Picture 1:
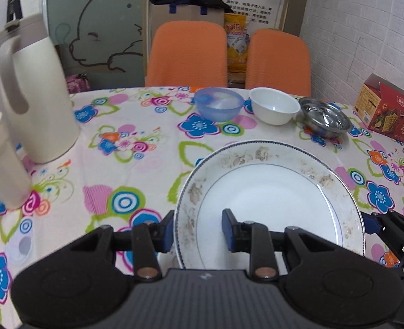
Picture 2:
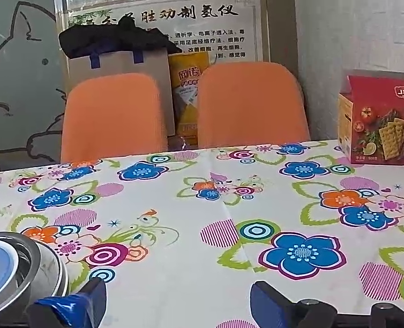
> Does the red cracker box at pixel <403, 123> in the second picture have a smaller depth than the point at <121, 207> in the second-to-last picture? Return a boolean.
false
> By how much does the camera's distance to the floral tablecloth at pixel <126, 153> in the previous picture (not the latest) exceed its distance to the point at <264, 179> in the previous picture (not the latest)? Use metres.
0.145 m
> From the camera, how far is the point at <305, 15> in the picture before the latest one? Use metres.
0.970 m
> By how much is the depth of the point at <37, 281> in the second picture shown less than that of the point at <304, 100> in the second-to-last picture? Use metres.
0.196 m
